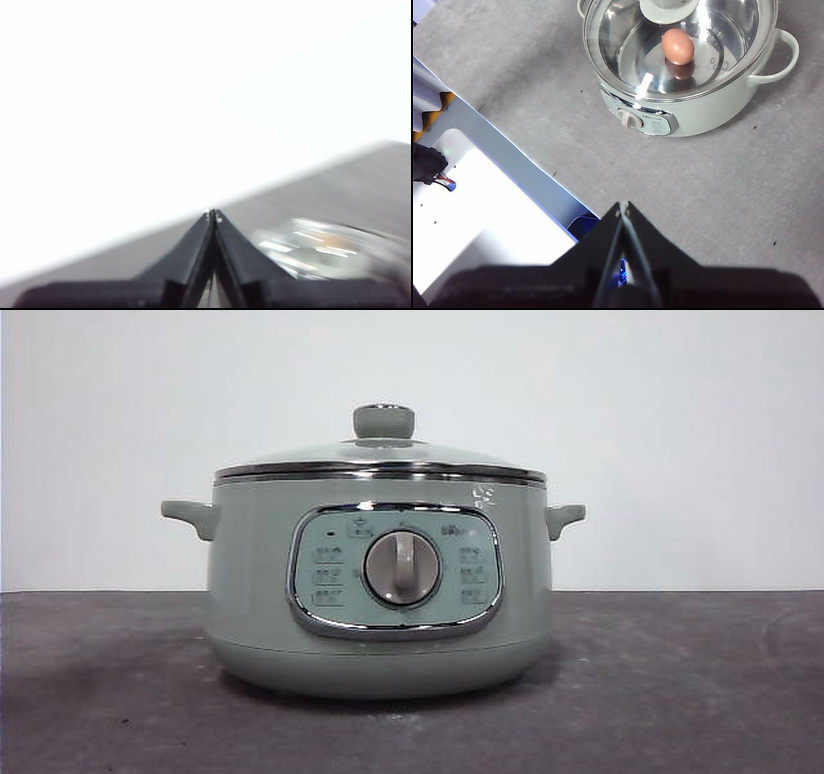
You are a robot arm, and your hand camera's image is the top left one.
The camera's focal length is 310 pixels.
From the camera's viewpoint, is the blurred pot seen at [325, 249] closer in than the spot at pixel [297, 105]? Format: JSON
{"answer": true}
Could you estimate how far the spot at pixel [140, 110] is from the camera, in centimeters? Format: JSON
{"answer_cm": 75.5}
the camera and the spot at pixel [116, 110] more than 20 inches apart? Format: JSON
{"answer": true}
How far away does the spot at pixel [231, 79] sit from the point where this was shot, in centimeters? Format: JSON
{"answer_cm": 82.0}
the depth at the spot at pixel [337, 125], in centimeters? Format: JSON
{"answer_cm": 100.0}
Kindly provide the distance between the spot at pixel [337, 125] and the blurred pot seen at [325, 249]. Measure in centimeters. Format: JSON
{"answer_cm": 70.8}
